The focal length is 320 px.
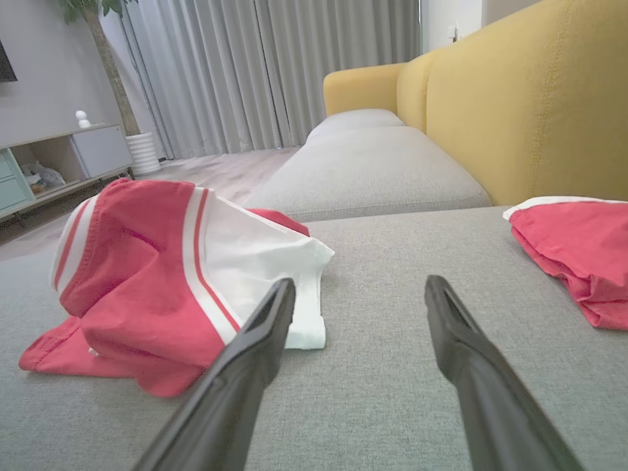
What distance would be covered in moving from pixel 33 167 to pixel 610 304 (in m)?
3.124

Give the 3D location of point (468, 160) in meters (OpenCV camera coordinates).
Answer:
(0.422, -0.206, 0.850)

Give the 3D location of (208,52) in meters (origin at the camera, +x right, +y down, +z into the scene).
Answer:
(-1.063, -1.867, 3.563)

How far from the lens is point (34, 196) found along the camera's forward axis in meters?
2.164

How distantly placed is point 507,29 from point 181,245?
770 millimetres

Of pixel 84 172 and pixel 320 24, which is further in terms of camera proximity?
pixel 320 24

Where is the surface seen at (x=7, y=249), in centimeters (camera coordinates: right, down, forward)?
(-164.8, 7.9, 188.4)

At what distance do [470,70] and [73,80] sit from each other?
3.316 metres

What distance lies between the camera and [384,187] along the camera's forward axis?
27.13 inches

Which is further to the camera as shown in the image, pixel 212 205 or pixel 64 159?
pixel 64 159

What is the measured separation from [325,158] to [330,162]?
7.2 centimetres

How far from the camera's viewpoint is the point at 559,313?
226 mm

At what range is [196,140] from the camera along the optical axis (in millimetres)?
3933

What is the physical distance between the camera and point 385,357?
22.0 cm

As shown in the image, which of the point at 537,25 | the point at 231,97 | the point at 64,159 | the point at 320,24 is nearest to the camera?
the point at 537,25

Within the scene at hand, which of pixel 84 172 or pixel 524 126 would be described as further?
pixel 84 172

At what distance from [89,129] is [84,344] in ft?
9.445

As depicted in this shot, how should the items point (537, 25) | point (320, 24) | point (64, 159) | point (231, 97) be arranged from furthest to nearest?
point (231, 97)
point (320, 24)
point (64, 159)
point (537, 25)

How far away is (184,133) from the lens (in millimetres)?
3915

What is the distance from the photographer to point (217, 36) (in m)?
3.500

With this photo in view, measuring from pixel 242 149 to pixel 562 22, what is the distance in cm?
368.2

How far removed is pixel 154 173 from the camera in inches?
131.14

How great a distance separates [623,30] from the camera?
43.4 centimetres
